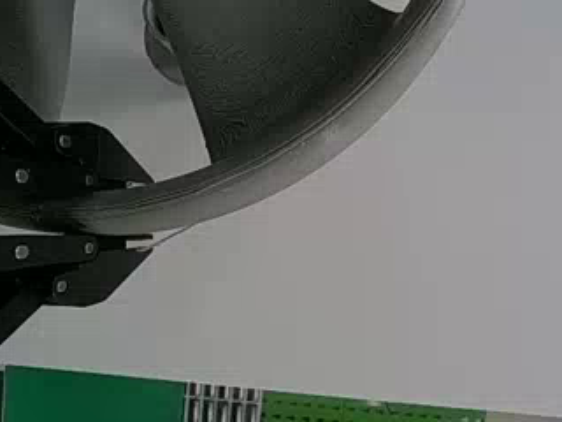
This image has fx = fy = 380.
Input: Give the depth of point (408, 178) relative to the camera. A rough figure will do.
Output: Approximately 35 cm
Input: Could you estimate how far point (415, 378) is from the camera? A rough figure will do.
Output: Approximately 35 cm
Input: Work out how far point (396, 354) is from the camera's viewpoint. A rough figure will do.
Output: Approximately 35 cm
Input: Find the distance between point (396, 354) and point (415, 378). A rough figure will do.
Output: Approximately 3 cm
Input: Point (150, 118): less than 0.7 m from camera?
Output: Yes
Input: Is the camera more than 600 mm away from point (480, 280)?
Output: No
